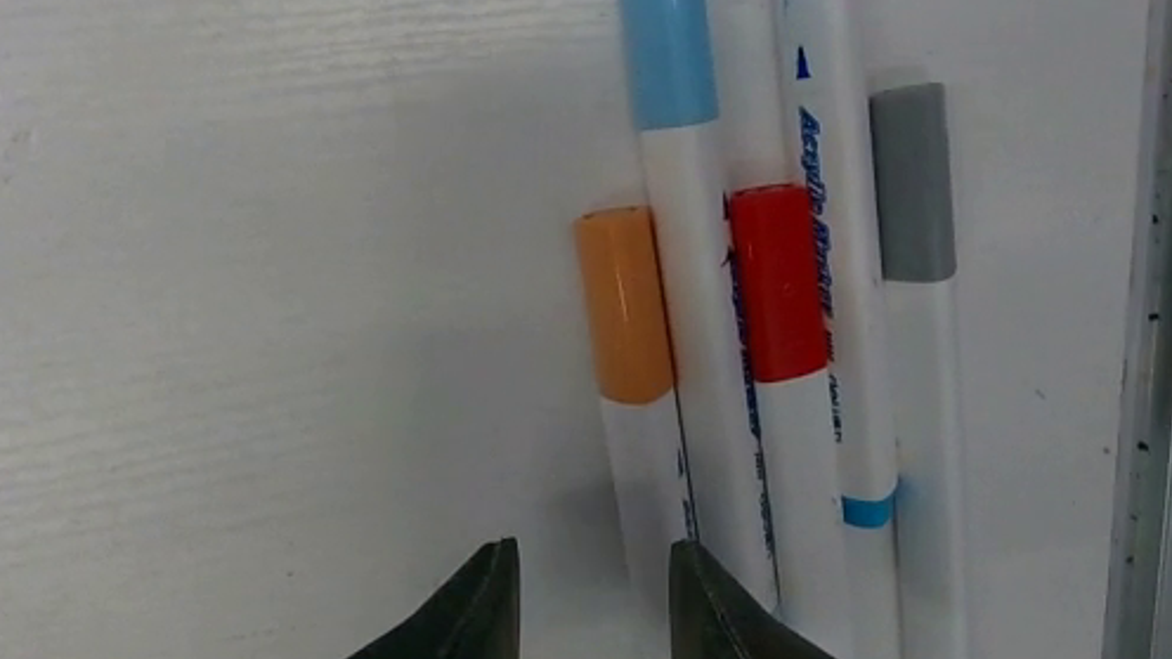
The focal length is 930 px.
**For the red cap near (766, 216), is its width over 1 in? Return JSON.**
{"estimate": false}

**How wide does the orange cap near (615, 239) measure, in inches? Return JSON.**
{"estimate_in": 0.5}

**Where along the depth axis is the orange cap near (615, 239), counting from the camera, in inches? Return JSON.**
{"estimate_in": 5.7}

